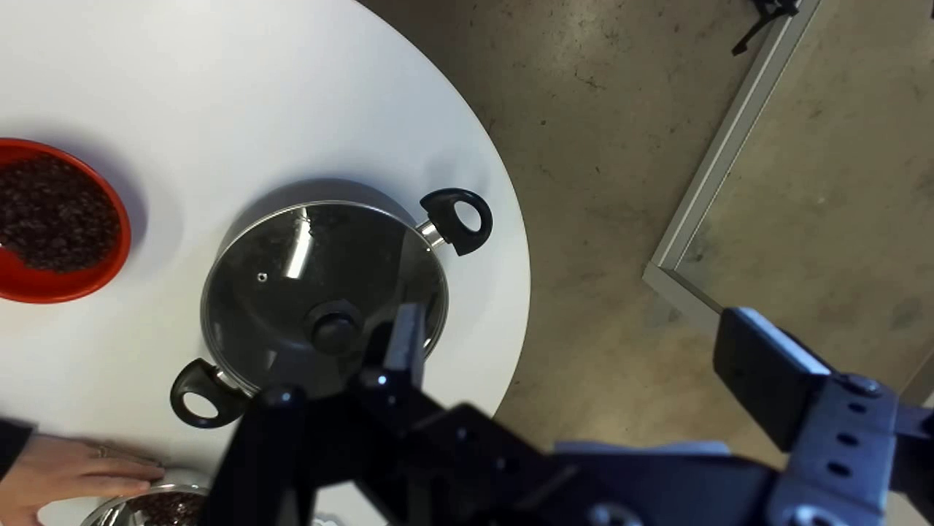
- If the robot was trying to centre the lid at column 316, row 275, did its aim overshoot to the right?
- yes
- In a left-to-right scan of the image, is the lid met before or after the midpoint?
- before
